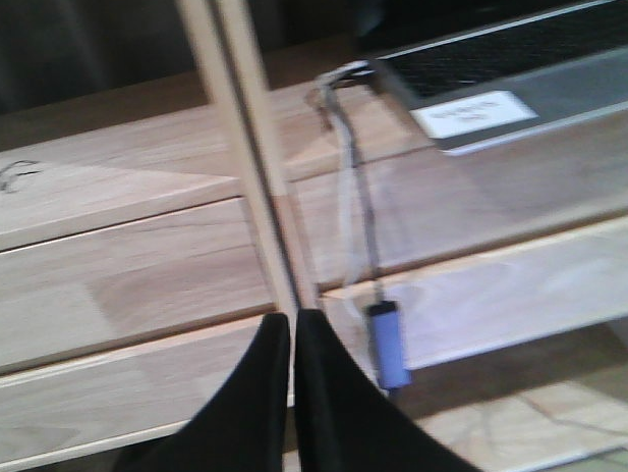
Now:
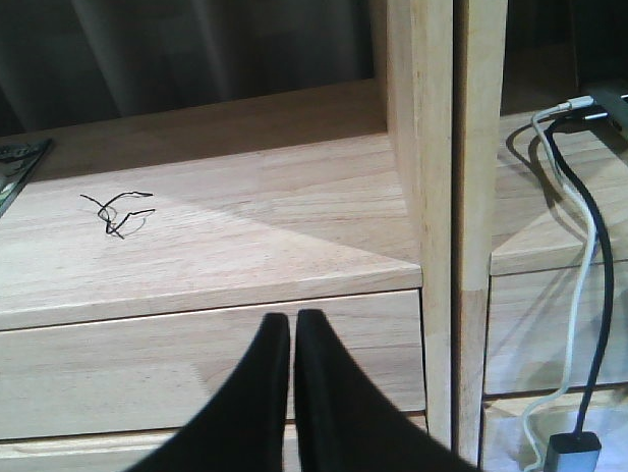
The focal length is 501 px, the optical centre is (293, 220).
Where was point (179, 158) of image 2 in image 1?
[62, 135]
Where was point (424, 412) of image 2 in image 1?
[273, 303]
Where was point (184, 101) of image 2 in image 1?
[69, 96]
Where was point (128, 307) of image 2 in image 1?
[21, 237]
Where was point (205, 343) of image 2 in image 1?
[89, 261]
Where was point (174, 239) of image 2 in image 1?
[57, 187]
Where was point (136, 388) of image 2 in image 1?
[39, 313]
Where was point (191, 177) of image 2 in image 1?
[72, 146]
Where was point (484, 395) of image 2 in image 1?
[316, 284]
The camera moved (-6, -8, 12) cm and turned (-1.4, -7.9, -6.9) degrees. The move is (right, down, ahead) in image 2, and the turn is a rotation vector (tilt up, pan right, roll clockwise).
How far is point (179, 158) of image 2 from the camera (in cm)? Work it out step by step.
Same point in image 1: (62, 135)
Lens distortion: small
Without the rotation = (62, 135) rotated by (1.4, 7.9, 6.9) degrees = (152, 105)
Disparity in y = 105 − 158 = -53 px
Pixels from centre = 105 − 220 = -115 px
Depth = (focal length × move down − pixels from centre × move ahead) ÷ disparity = (501 × (-8) − (-115) × 12) ÷ (-53) = (-4008 − (-1380)) ÷ (-53) = -2628 ÷ (-53) = 49.6 cm
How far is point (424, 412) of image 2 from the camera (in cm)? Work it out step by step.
Same point in image 1: (273, 303)
Lens distortion: small
Without the rotation = (273, 303) rotated by (1.4, 7.9, 6.9) degrees = (333, 292)
Disparity in y = 292 − 412 = -120 px
Pixels from centre = 292 − 220 = 72 px
Depth = (focal length × move down − pixels from centre × move ahead) ÷ disparity = (501 × (-8) − 72 × 12) ÷ (-120) = (-4008 − 864) ÷ (-120) = -4872 ÷ (-120) = 40.6 cm
